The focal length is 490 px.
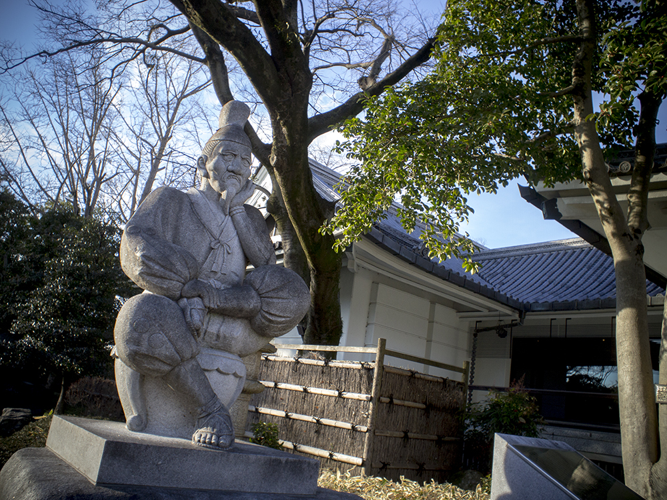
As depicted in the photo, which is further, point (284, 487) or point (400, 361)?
point (400, 361)

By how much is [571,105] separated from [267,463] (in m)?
6.09

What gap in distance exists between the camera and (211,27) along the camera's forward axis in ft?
20.7

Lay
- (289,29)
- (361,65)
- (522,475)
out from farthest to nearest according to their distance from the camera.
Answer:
(361,65) > (289,29) > (522,475)

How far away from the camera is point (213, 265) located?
286cm

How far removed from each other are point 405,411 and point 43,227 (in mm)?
11871

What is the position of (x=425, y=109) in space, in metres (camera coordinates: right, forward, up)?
(1.05, 5.61, 1.60)

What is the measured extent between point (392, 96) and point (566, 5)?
3.12 meters

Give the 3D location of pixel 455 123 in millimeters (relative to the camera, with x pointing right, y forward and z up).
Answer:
(1356, 5445, 1408)

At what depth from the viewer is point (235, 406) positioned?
561cm

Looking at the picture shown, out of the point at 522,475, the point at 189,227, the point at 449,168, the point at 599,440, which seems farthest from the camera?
the point at 599,440

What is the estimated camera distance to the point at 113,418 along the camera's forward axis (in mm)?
11750

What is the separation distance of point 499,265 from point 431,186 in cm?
985

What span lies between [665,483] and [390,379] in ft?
10.8

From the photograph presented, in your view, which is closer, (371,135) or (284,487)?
(284,487)

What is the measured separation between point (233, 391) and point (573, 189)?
664 cm

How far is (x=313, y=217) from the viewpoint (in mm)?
7648

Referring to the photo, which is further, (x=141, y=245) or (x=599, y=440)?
(x=599, y=440)

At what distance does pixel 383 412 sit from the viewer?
6.67 metres

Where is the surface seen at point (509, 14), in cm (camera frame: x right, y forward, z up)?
(214, 598, 287)

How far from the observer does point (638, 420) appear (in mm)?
4672

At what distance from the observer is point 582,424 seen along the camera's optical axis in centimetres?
902

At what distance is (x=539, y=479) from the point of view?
11.1ft
